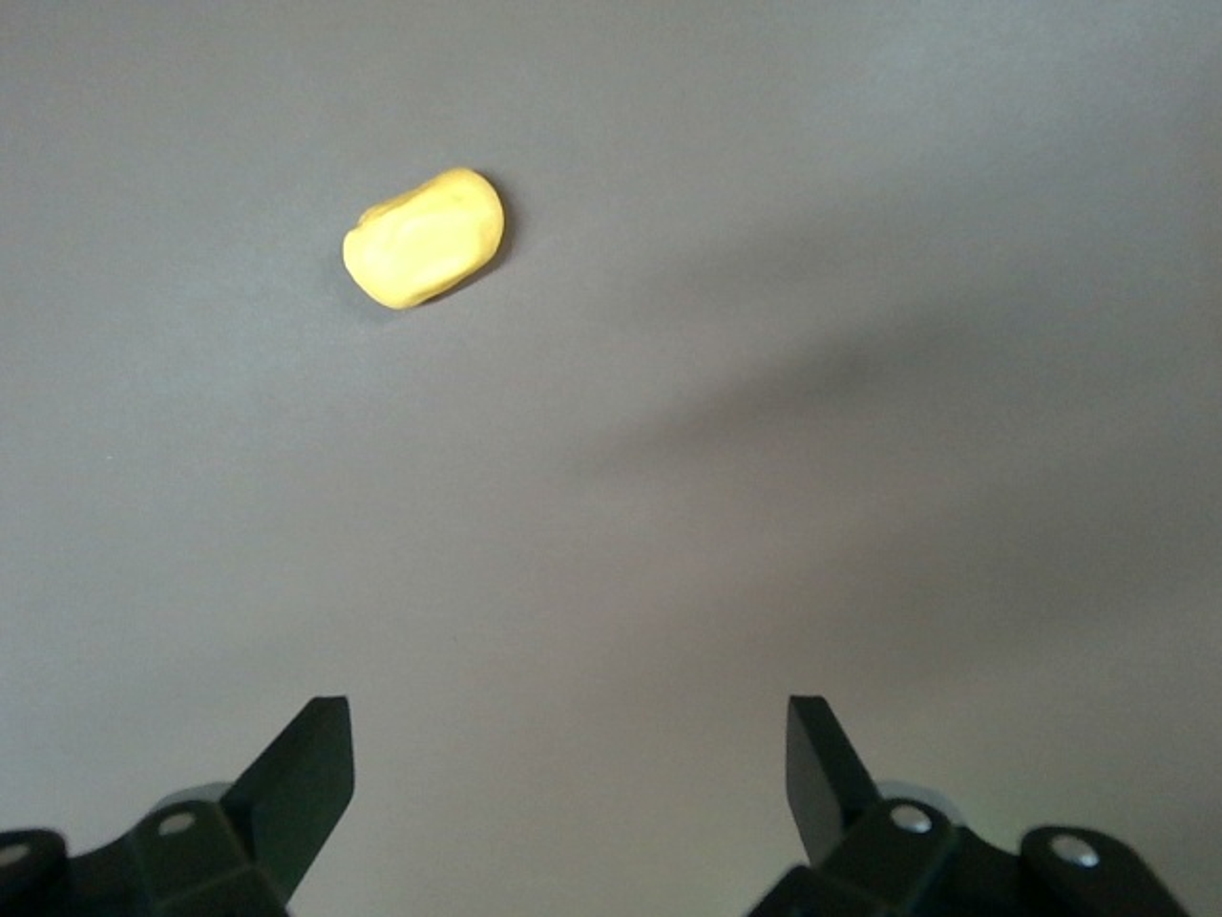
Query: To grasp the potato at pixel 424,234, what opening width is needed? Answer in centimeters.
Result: Something like 5.7 centimeters.
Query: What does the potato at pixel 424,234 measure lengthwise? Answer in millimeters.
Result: Roughly 94 millimeters at its longest.
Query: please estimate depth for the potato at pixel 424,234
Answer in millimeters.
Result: Looks like 407 millimeters.
